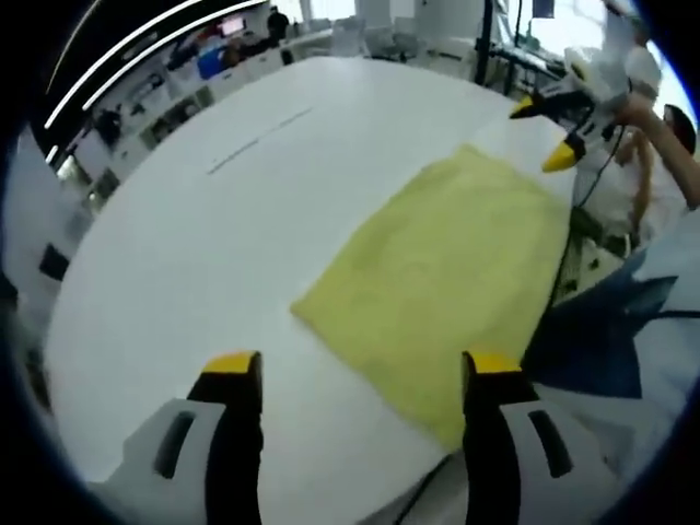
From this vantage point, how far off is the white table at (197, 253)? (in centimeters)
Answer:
about 28.0 cm
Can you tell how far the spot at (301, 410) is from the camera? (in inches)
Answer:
about 6.9 in
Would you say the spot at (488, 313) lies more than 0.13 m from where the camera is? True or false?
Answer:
true
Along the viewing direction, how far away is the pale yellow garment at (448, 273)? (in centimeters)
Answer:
about 22.0 cm
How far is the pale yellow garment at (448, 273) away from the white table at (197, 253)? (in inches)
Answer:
about 13.1 in
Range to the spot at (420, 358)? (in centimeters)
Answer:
about 18.4 cm
